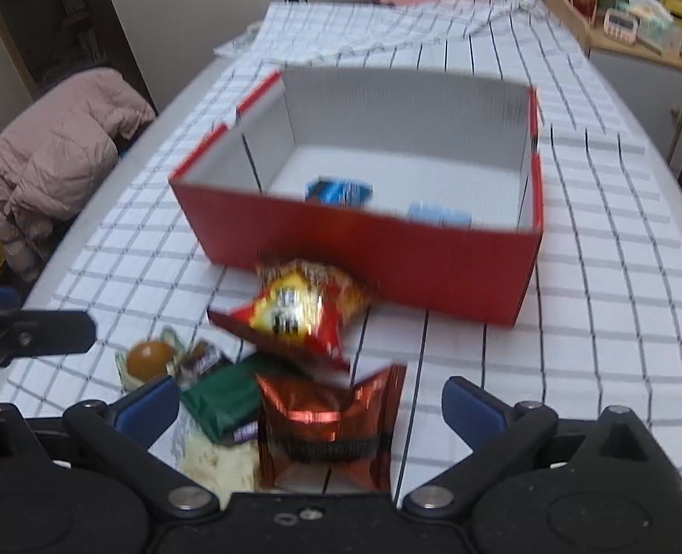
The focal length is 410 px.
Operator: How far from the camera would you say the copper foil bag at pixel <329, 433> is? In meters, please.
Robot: 0.222 m.
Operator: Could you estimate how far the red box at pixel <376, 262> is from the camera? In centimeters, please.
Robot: 29.3 cm.
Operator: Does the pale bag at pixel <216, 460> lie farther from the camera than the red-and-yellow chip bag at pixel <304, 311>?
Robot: No.
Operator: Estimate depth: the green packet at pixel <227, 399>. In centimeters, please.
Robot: 27.1 cm.
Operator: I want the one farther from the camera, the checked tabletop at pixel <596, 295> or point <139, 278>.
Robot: Point <139, 278>.
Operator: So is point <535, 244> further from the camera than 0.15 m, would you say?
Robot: Yes.
